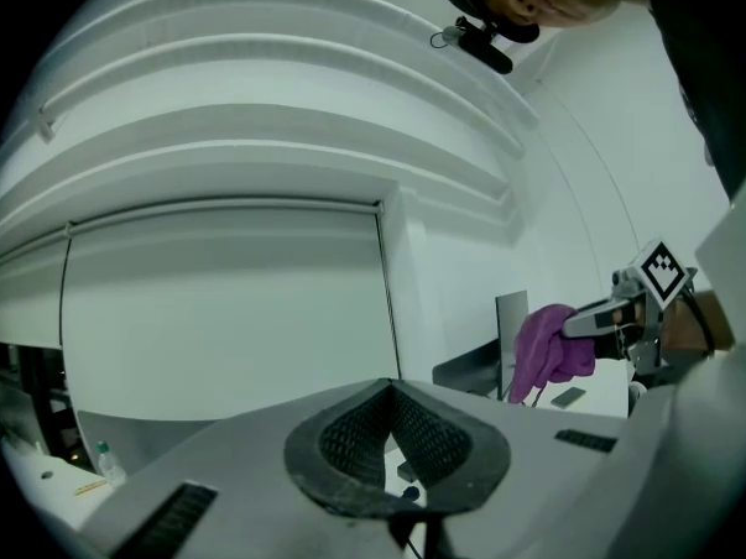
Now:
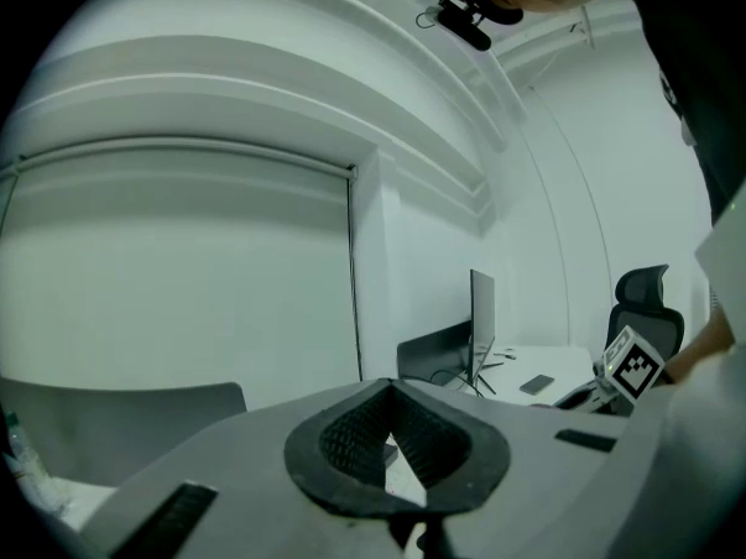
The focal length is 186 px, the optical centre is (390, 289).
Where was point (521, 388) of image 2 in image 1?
[552, 402]
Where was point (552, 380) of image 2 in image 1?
[584, 392]
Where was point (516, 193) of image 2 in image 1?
[541, 198]
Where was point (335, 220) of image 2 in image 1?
[369, 256]
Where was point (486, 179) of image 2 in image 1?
[510, 186]
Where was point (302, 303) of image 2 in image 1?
[347, 333]
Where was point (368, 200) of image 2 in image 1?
[396, 235]
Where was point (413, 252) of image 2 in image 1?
[443, 278]
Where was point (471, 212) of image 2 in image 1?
[499, 221]
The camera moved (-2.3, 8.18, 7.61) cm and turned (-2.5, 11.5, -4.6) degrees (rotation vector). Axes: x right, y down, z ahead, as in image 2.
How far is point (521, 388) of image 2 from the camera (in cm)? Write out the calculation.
Match in image 1: (552, 402)
Lens distortion: too large to triangulate
Depth by eye ≈ 57.2 cm
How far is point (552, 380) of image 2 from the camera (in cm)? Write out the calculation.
Match in image 1: (584, 392)
Lens distortion: too large to triangulate
Depth by eye ≈ 55.4 cm
